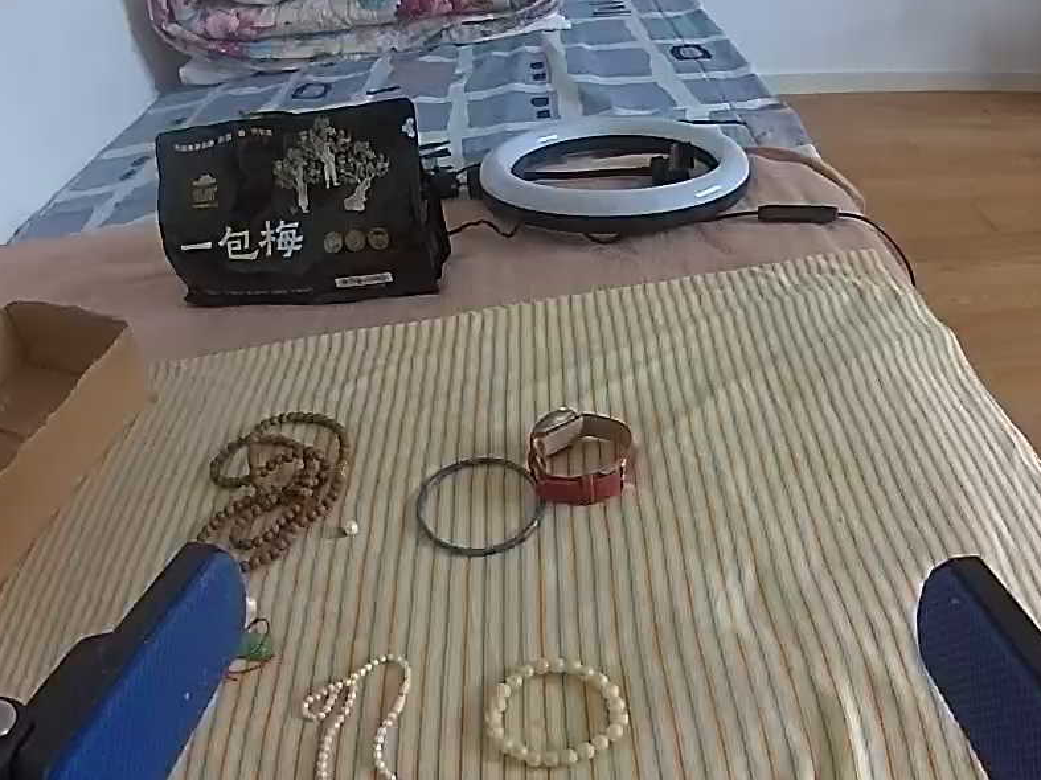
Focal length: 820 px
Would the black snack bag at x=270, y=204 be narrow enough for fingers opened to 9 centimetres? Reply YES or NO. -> NO
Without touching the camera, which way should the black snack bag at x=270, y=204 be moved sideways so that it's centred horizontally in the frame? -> right
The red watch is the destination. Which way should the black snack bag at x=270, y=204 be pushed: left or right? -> right
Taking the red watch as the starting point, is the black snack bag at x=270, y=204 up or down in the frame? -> up
